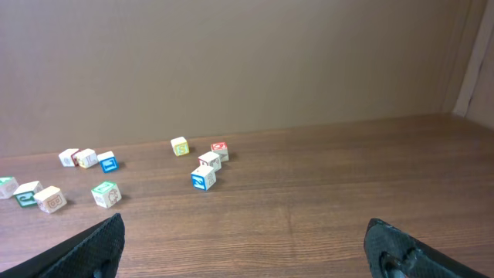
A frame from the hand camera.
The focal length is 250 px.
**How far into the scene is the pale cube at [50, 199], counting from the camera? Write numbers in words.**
Forty-one centimetres

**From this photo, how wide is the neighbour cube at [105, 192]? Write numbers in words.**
Four centimetres

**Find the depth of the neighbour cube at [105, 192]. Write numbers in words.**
Forty-one centimetres

